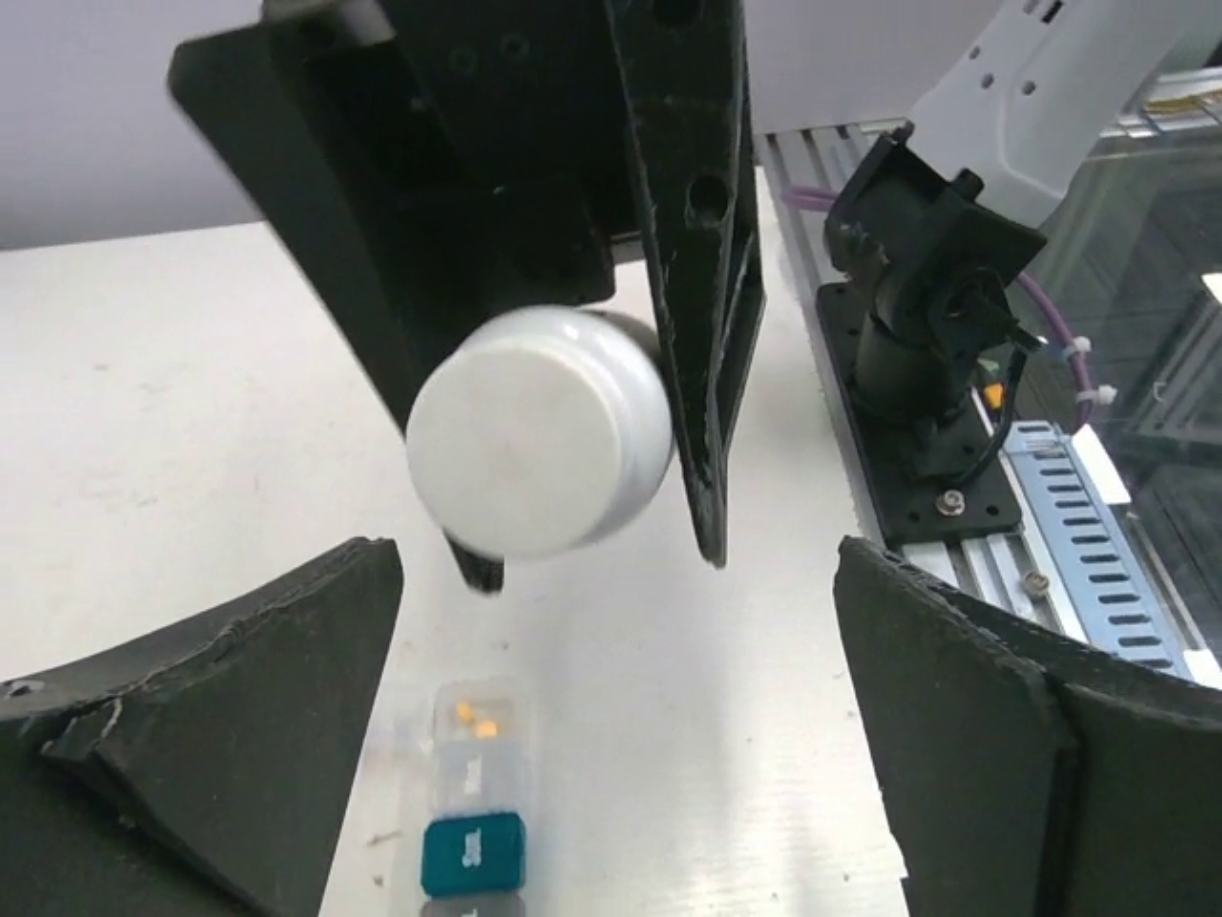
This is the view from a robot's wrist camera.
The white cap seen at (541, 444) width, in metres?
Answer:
0.050m
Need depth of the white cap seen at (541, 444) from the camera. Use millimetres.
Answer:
129mm
